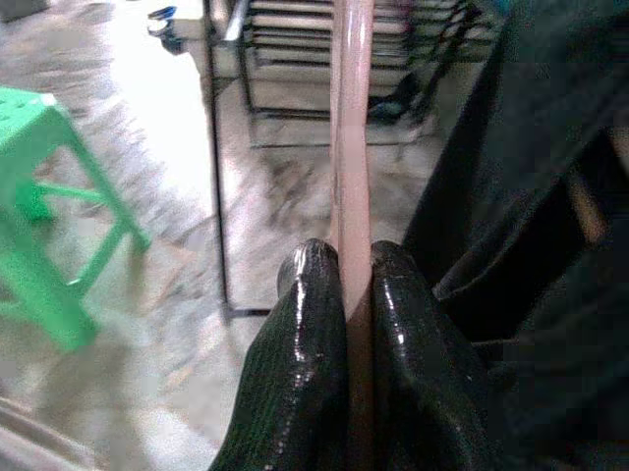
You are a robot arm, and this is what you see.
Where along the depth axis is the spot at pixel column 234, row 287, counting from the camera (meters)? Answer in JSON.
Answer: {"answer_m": 0.877}
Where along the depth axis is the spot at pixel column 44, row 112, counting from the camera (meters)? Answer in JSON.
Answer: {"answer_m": 0.629}
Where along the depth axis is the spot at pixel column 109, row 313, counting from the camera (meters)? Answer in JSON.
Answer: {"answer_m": 0.828}
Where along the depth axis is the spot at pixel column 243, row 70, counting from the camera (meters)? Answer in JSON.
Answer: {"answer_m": 1.042}
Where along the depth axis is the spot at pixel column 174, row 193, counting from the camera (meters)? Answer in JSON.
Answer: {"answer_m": 1.044}
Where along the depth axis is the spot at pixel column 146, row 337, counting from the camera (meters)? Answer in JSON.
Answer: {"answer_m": 0.800}
